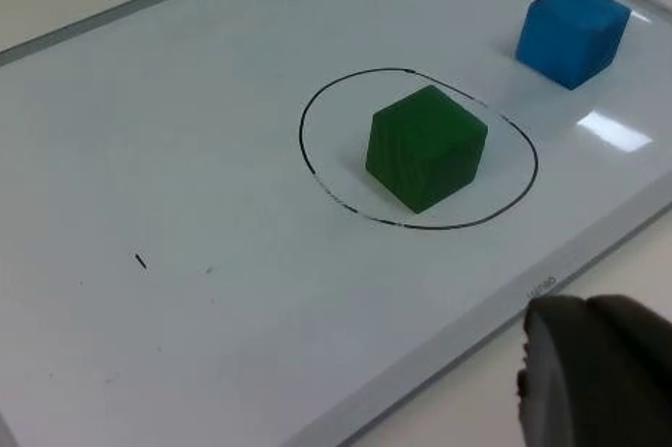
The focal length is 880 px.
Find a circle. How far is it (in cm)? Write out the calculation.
Pixel: (338, 112)
Edges: (304, 110), (524, 195)
Size in the image = sqrt((524 - 304)^2 + (195 - 110)^2) = 236 px
True size ≈ 15.2 cm
Distance from the camera = focal length * true size / size in the image = 880 * 15.2 / 236 = 56.7 cm
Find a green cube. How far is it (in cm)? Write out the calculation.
Pixel: (425, 138)
Edges: (383, 109), (467, 184)
Size in the image = sqrt((467 - 383)^2 + (184 - 109)^2) = 113 px
True size ≈ 7.1 cm
Distance from the camera = focal length * true size / size in the image = 880 * 7.1 / 113 = 55.3 cm
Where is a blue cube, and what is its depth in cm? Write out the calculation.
Pixel: (574, 26)
Edges: (526, 13), (613, 55)
Size in the image = sqrt((613 - 526)^2 + (55 - 13)^2) = 97 px
True size ≈ 6.7 cm
Distance from the camera = focal length * true size / size in the image = 880 * 6.7 / 97 = 60.8 cm
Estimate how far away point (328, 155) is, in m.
0.57
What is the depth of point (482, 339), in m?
0.47
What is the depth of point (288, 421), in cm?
43.1
